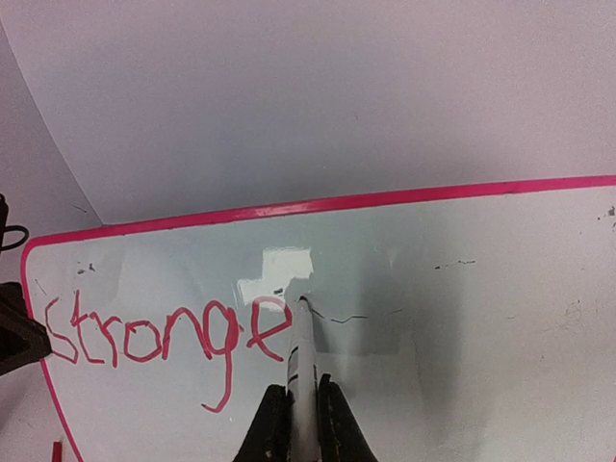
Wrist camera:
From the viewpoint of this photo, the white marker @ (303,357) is 4.1 inches away.
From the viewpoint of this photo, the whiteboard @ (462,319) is 5.5 inches away.
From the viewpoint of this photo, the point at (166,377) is 6.5 inches away.
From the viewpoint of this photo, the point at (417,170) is 19.1 inches away.
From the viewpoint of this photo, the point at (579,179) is 4.9 inches away.
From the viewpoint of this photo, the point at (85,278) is 6.7 inches away.
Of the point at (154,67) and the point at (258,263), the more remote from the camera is the point at (154,67).
